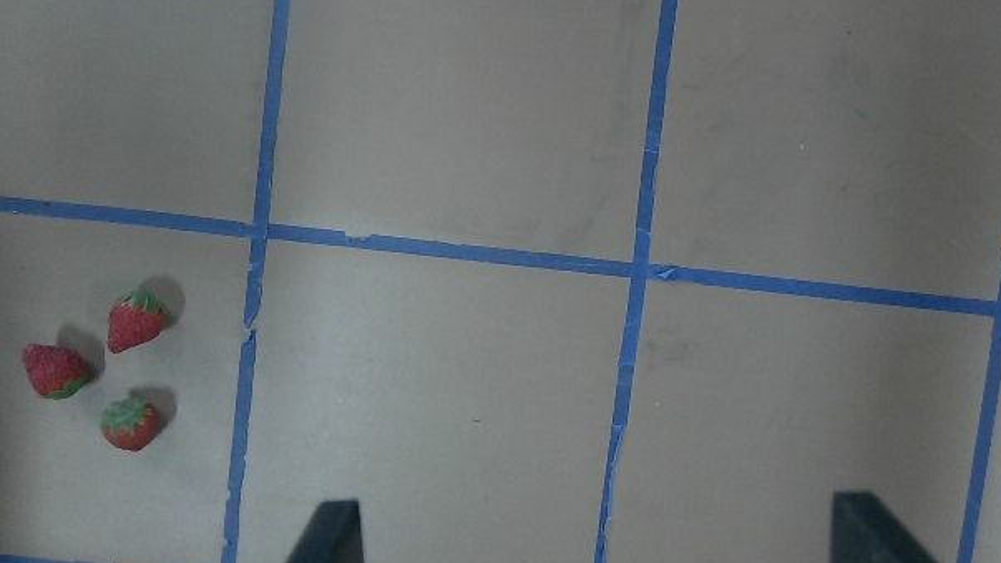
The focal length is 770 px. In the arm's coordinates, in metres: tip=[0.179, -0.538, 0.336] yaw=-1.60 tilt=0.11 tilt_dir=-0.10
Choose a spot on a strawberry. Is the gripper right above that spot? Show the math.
Strawberry: pixel (57, 371)
Spot straight below the gripper: (555, 329)
Gap right in the picture ~ -0.306 m
Gap up in the picture ~ -0.018 m
Picture right, in the arm's axes = (cos(yaw), sin(yaw)) = (cos(-1.60), sin(-1.60)) = (-0.029, -1.000)
Picture up, in the arm's axes = (-sin(yaw), cos(yaw)) = (1.000, -0.029)
Move = gap right * picture right + gap up * picture up = -0.306 * (-0.029, -1.000) + (-0.018) * (1.000, -0.029) = (-0.009, 0.307) m
Goal = tip + move = (0.179, -0.538) + (-0.009, 0.307) = (0.170, -0.231) m
Length of the move = sqrt((-0.009)**2 + 0.307**2) = 0.307 m
Lined up (within 0.02 m)? 0.307 >= 0.02, so no
